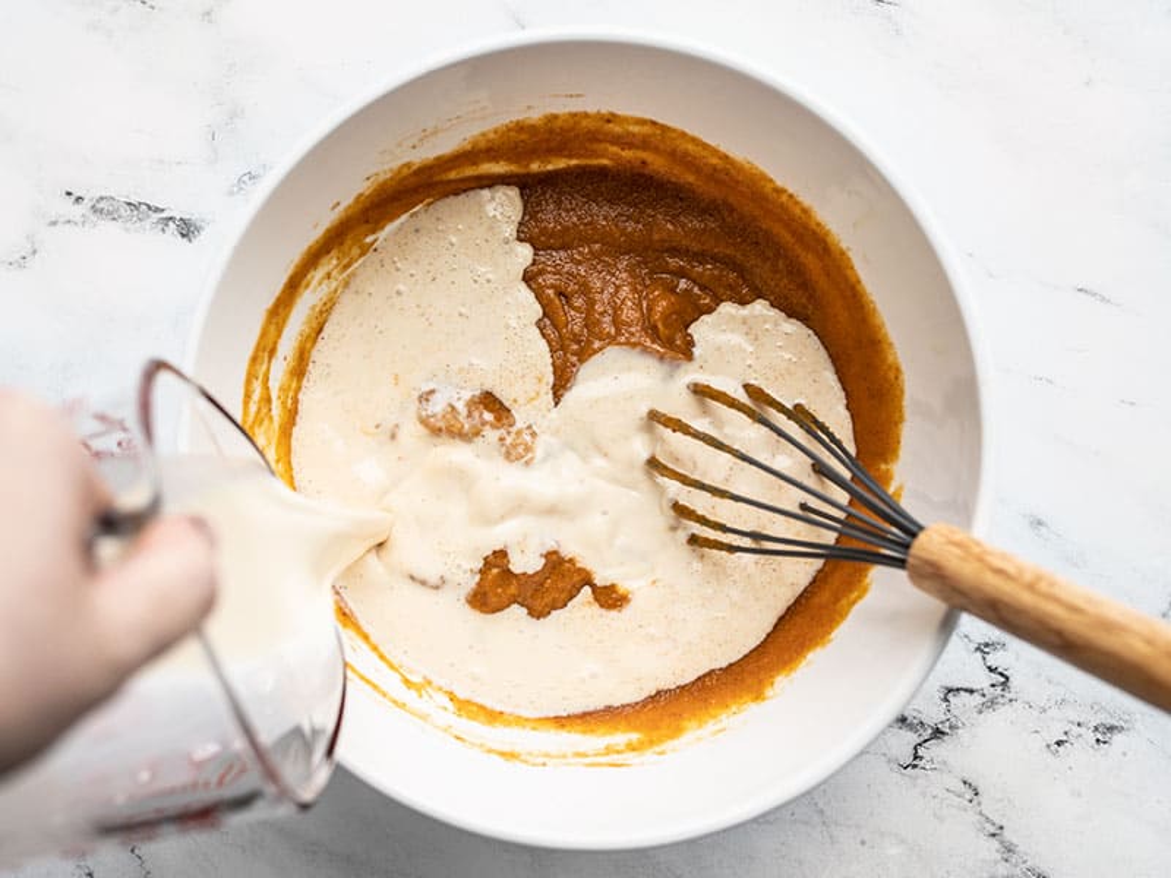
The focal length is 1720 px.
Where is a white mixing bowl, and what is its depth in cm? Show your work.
Position in the image: (927, 458)
Edge pixels: (558, 37), (745, 815)
Size in pixels = sqrt((745 - 558)^2 + (815 - 37)^2) = 800 px
Physical size ≈ 26.5 cm
Depth = focal length * physical size / size in pixels = 1720 * 26.5 / 800 = 57.0 cm
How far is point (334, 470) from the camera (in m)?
0.604
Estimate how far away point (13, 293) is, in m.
0.614
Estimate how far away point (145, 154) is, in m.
0.613
